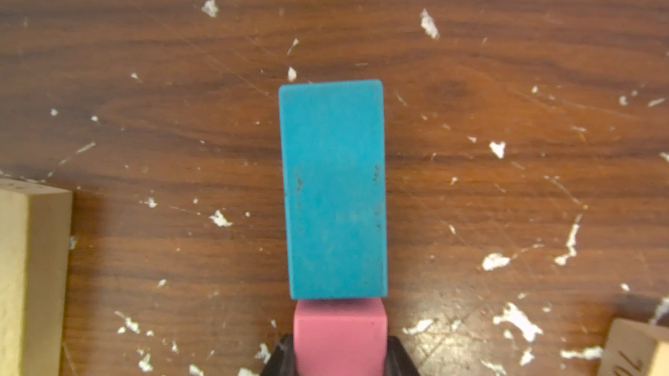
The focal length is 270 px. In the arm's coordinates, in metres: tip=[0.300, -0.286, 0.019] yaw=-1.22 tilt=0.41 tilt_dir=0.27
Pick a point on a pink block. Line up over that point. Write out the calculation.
Pink block: pixel (339, 329)
Spot straight below the gripper: (335, 336)
Error right in the image ≈ 0.000 m
Error up in the image ≈ 0.013 m
Image right, in the arm's axes = (cos(yaw), sin(yaw)) = (cos(-1.22), sin(-1.22)) = (0.344, -0.939)
Image up, in the arm's axes = (-sin(yaw), cos(yaw)) = (0.939, 0.344)
Move = error right × image right + error up × image up = 0.000 × (0.344, -0.939) + 0.013 × (0.939, 0.344) = (0.012, 0.004) m
Goal = tip + move = (0.300, -0.286) + (0.012, 0.004) = (0.312, -0.282) m
Distance to move = √(0.012² + 0.004²) = 0.013 m
Lined up already (within 0.02 m)? 0.013 < 0.02, so yes
